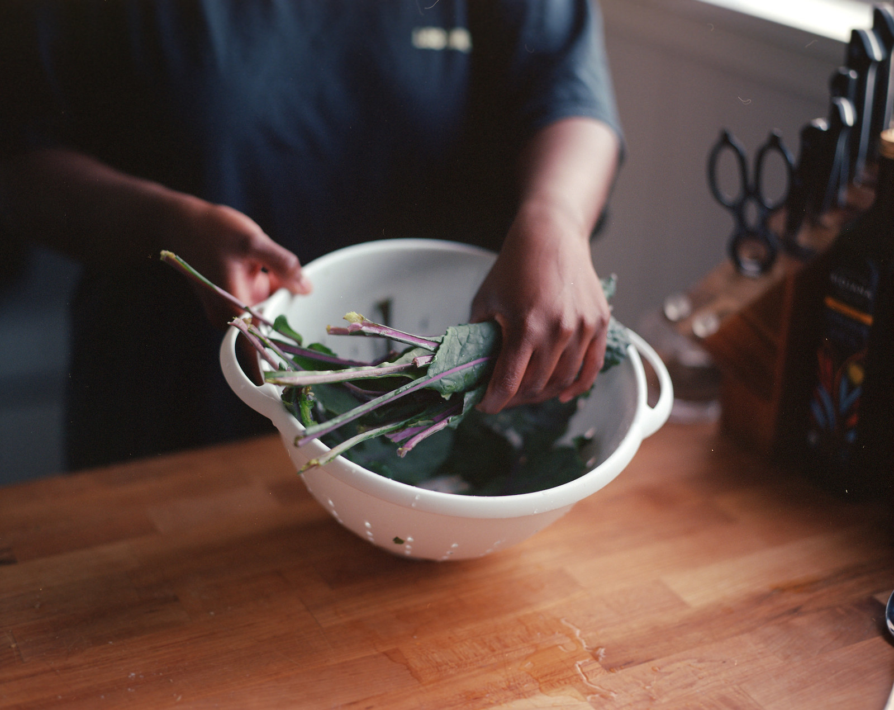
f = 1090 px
Find out if the wooden knife block at pixel (766, 335) is farther than 81 inches from the camera
Write 1 for yes and 0 for no. 0
does the spot at (540, 447) exceed 73 inches in distance from the camera
Write 1 for yes and 0 for no. 0
Which has the lower depth value, the spot at (422, 266) or the bunch of kale at pixel (419, 402)? The bunch of kale at pixel (419, 402).
How much is the distance from the spot at (422, 266) to the bunch of kale at pixel (419, 402) (inches)? They're about 6.0 inches apart.
